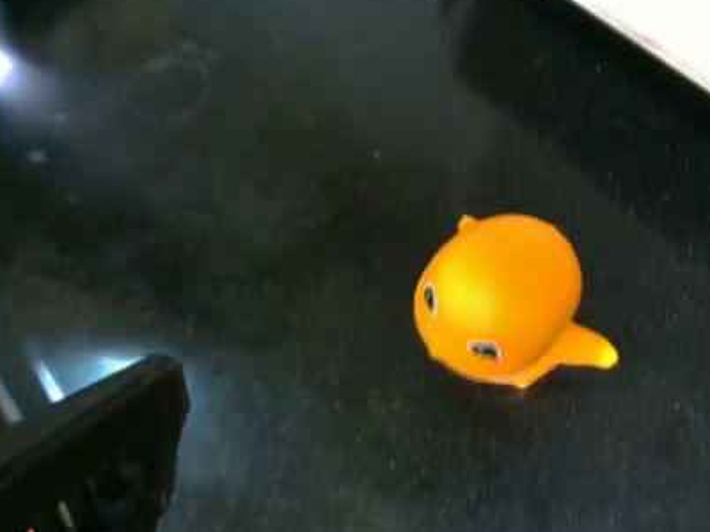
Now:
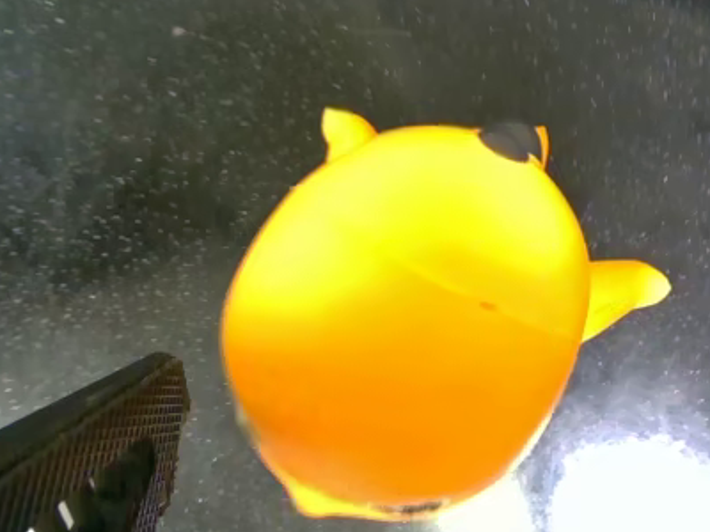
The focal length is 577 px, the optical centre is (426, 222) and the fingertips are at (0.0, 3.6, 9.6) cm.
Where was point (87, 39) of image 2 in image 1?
[322, 143]
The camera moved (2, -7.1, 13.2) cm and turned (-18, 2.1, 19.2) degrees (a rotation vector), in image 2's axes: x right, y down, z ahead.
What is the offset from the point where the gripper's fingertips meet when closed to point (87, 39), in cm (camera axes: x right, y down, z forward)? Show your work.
Match in image 1: (322, 143)
Lens distortion: small
With the camera's turn undone = (322, 143) rotated by (18, -2.1, -19.2) degrees = (236, -6)
Shift in x = 236 - 87 = 149 px
Pixels from centre = 236 - 426 = -190 px
Depth = (focal length * move right - pixels from centre * move ahead) / shift = (577 * 2 - (-190) * 13.2) / 149 = (1154 - (-2508)) / 149 = 3662 / 149 = 24.6 cm
Right of the camera: about -14.6 cm
Down from the camera: about -7.9 cm
Offset = (right, down, depth) - fingertips = (-14.6, -7.9, 24.6) - (0.0, 3.6, 9.6) = (-14.6, -11.5, 15.0) cm
Would closing now pinch that exact spot? no
